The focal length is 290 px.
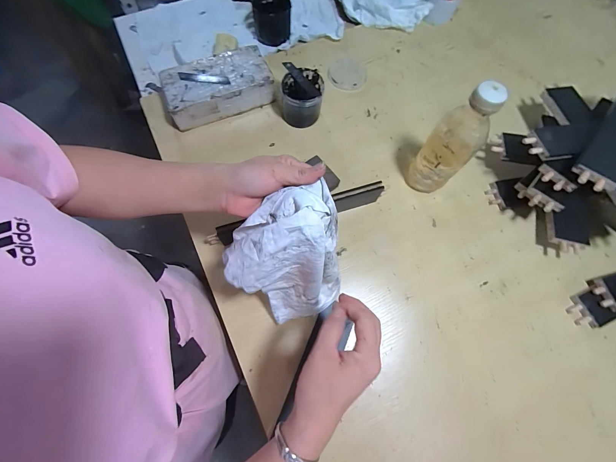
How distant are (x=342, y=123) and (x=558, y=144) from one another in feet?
1.16

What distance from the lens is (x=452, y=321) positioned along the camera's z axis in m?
0.49

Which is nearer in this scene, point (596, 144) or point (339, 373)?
point (339, 373)

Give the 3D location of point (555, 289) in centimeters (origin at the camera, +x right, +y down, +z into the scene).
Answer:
(41.6, 9.9, 52.0)

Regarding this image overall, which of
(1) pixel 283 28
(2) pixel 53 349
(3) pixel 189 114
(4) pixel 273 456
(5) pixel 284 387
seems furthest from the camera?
(1) pixel 283 28

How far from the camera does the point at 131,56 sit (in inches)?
26.05

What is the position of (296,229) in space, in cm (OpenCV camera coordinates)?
(-1.3, -0.1, 30.1)

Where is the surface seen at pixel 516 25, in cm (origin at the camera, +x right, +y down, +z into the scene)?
(49.7, -49.2, 73.5)

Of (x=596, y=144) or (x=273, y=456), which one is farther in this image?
(x=596, y=144)

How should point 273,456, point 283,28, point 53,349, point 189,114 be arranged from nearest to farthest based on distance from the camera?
point 53,349
point 273,456
point 189,114
point 283,28

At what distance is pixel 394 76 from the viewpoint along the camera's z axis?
0.65m

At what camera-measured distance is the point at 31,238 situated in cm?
20.5

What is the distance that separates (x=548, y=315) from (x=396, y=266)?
25.6 centimetres

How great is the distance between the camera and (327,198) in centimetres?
32.2

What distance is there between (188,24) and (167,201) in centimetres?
58.3

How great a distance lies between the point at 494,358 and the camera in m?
0.48

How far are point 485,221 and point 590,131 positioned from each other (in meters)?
0.19

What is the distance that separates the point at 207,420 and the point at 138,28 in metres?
0.83

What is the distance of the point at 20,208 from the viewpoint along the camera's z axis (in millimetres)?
212

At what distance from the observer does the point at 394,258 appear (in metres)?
0.52

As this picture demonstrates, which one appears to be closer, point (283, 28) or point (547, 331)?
point (547, 331)

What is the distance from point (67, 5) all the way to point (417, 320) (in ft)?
5.28

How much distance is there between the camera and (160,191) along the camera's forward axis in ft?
1.07
